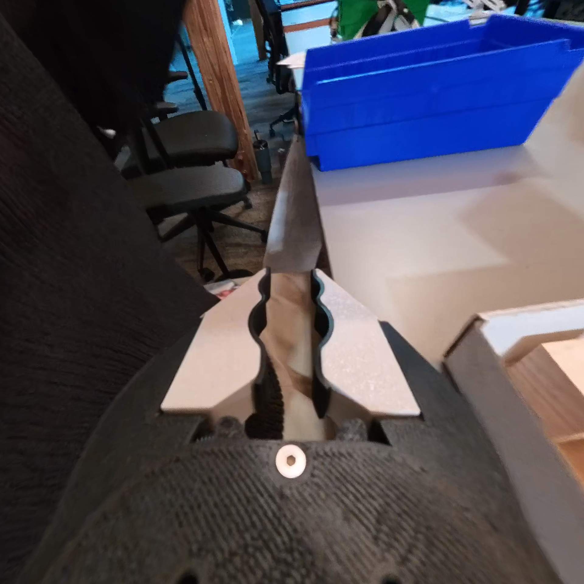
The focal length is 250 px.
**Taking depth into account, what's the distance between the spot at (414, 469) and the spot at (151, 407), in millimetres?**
63 mm

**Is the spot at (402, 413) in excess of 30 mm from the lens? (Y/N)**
Y

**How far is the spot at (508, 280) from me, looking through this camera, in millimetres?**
200 mm

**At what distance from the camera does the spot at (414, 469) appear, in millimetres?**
49 mm

